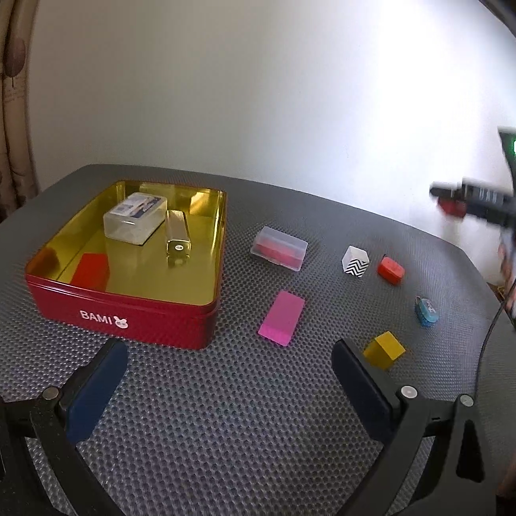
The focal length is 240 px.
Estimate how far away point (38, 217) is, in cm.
32.4
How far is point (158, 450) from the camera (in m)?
0.13
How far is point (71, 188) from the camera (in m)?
0.42
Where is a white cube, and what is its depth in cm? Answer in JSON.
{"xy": [355, 260], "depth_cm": 30.9}
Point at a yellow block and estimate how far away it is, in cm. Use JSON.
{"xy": [384, 348], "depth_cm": 18.9}
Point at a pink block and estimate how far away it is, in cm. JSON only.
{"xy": [278, 325], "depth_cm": 22.2}
